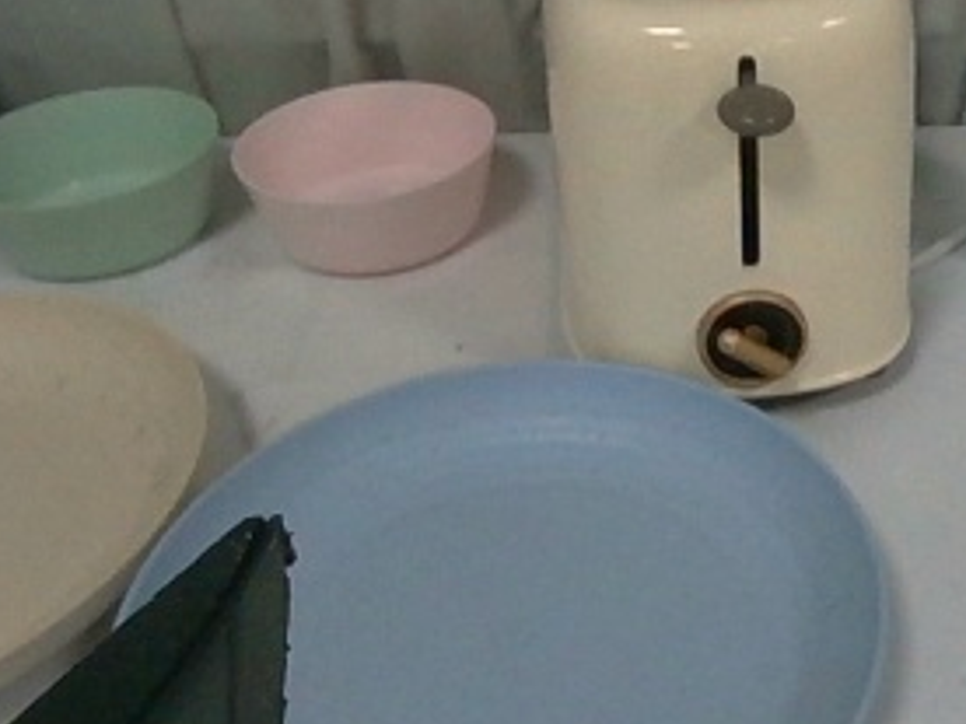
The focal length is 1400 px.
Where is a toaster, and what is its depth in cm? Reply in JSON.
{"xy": [729, 92], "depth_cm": 44.4}
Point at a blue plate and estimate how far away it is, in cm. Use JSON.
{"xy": [589, 599], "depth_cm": 43.8}
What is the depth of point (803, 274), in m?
0.487
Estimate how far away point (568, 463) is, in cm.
49.1
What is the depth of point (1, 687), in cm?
40.2
